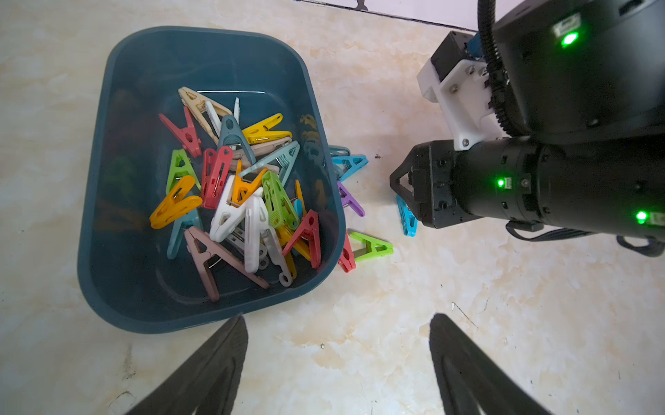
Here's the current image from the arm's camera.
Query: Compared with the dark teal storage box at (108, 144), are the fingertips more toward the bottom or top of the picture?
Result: The fingertips are nearer the bottom of the picture than the dark teal storage box at (108, 144).
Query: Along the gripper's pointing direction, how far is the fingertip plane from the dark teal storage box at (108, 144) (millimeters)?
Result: About 99 millimeters.
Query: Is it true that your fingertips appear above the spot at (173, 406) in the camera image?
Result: Yes.
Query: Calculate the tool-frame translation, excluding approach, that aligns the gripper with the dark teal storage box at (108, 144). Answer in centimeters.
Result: You'd move 15.7 centimeters left and 4.8 centimeters up.
